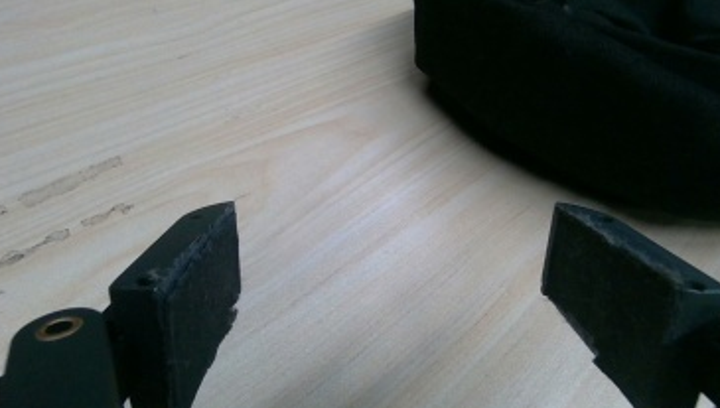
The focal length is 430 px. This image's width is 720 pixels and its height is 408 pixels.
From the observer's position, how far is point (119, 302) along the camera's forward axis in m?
0.07

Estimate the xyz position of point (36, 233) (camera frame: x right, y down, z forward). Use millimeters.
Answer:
(-123, 11, 160)

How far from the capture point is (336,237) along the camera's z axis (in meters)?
0.18

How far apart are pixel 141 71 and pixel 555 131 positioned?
0.684 ft

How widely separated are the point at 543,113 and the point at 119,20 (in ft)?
0.79

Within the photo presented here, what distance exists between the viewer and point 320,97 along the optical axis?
22.9 cm

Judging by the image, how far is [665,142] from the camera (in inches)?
6.59

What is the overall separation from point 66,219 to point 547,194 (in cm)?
20.8

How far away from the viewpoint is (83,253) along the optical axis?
0.16 meters

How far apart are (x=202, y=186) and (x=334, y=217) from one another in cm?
5.8

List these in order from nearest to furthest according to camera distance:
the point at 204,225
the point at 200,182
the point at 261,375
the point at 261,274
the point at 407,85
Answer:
the point at 204,225
the point at 261,375
the point at 261,274
the point at 200,182
the point at 407,85

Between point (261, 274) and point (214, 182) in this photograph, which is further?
point (214, 182)

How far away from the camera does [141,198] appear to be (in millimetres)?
175

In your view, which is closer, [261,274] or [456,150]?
[261,274]

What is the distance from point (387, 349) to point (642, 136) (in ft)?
0.43

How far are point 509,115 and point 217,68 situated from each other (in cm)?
15.5

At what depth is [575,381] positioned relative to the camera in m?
0.15

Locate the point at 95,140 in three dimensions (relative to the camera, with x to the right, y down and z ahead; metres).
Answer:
(-0.119, -0.029, 0.191)

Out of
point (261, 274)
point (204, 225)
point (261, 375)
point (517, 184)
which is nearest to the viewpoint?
point (204, 225)

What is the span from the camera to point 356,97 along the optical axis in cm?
23.3

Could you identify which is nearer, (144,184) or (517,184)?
(144,184)

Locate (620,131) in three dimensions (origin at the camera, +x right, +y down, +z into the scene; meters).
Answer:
(0.106, -0.030, 0.175)

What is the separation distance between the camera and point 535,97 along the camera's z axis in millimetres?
188
